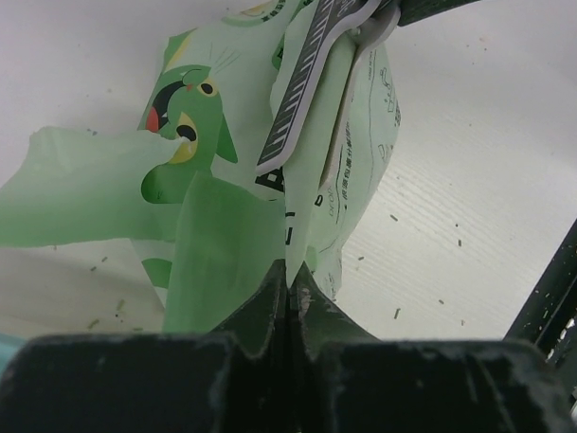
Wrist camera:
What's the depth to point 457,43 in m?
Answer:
0.312
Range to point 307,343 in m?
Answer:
0.070
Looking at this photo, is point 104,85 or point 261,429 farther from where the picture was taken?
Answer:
point 104,85
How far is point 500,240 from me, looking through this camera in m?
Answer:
0.325
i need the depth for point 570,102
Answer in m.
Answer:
0.321
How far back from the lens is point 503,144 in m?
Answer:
0.320
